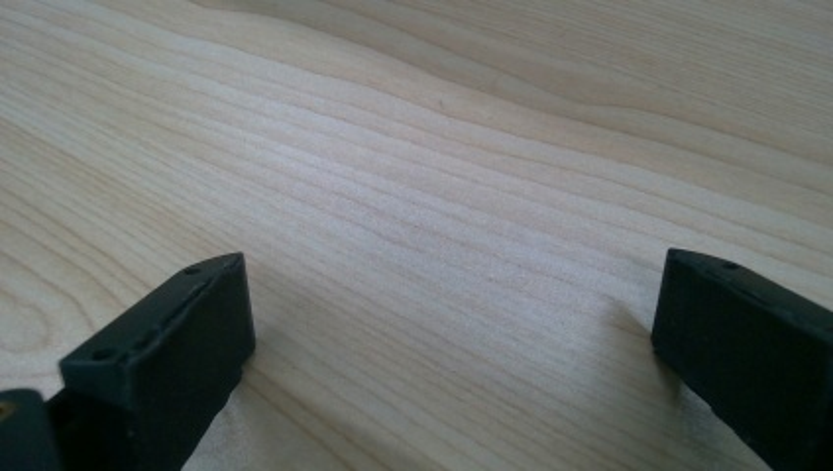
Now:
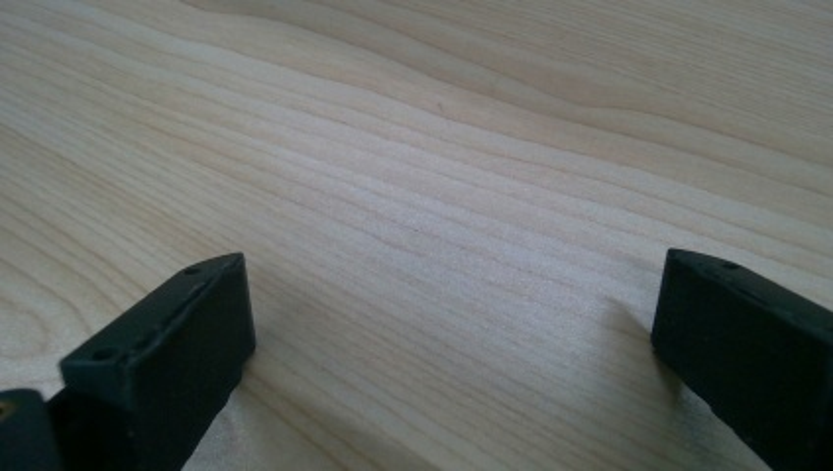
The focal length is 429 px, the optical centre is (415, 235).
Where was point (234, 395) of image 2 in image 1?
[234, 392]
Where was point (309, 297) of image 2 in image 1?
[310, 292]
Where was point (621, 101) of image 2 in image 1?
[622, 99]
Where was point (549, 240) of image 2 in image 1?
[549, 237]
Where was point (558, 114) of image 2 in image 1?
[559, 112]
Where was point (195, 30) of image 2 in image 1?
[197, 27]
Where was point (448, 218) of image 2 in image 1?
[449, 215]
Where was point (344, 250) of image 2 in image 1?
[345, 246]
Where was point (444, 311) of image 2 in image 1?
[445, 306]
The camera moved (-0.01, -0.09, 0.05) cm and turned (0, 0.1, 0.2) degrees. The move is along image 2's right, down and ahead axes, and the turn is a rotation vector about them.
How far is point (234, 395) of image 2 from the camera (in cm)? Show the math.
In image 1: (234, 392)
Lens distortion: small
With the camera's turn undone = (234, 392) rotated by (0, -0.1, -0.2) degrees = (234, 393)
Shift in y = 393 - 395 = -2 px, too small to triangulate
Depth: about 9.1 cm
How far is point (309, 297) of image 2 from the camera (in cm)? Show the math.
In image 1: (310, 292)
Lens distortion: small
With the camera's turn undone = (310, 292) rotated by (0, -0.1, -0.2) degrees = (309, 292)
Shift in y = 292 - 297 = -5 px, too small to triangulate
Depth: about 10.1 cm
